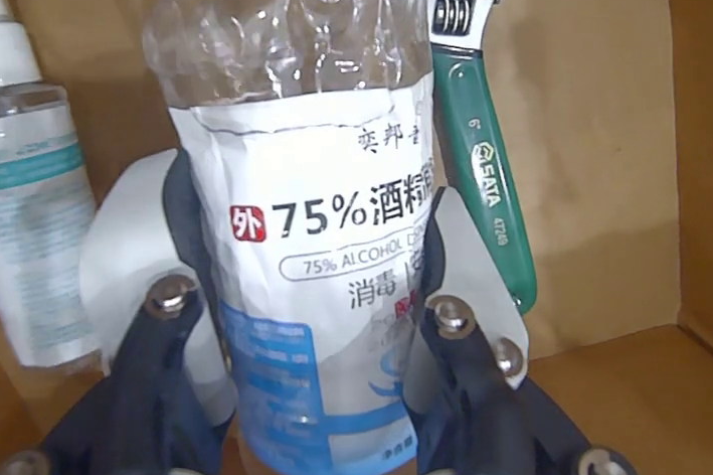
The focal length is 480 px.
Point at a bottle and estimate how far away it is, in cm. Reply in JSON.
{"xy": [289, 40], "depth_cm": 8.9}
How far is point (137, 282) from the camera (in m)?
0.10
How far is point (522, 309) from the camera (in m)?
0.19
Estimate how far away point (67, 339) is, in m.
0.16
